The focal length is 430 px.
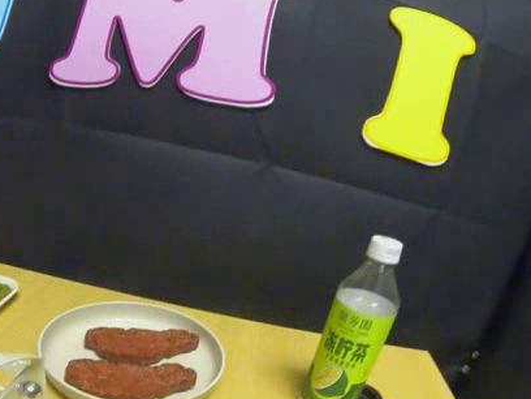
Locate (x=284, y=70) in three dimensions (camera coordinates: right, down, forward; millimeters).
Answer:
(33, -232, 636)

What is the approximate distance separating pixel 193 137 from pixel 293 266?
0.936 feet

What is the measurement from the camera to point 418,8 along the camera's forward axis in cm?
64.0

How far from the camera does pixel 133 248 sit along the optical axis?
0.657 m

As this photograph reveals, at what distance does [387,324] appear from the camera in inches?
14.23

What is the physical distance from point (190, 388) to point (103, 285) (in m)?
0.341

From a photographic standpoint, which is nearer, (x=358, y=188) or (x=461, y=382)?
(x=358, y=188)

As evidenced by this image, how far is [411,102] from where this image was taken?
66.6cm

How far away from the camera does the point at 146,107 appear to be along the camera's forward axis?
622 millimetres

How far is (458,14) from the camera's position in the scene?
0.648 metres

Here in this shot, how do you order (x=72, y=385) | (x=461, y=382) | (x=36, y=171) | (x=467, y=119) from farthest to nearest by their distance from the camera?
(x=461, y=382), (x=467, y=119), (x=36, y=171), (x=72, y=385)

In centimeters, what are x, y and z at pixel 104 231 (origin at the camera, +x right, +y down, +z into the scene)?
(-25.6, 5.3, 64.7)

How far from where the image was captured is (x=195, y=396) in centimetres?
35.2

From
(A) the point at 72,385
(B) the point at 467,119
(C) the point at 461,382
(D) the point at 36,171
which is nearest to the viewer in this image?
(A) the point at 72,385

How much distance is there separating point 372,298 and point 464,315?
51.7 cm

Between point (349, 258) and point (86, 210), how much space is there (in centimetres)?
44.0

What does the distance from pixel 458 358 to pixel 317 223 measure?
47.1 cm

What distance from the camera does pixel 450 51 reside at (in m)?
0.658

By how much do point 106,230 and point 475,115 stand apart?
0.670 meters

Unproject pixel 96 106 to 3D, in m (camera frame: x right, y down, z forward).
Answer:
(-0.253, -0.175, 0.613)

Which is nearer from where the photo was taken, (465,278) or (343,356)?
(343,356)

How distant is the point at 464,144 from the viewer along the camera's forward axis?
68.9 cm

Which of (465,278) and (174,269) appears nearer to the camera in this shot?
(174,269)
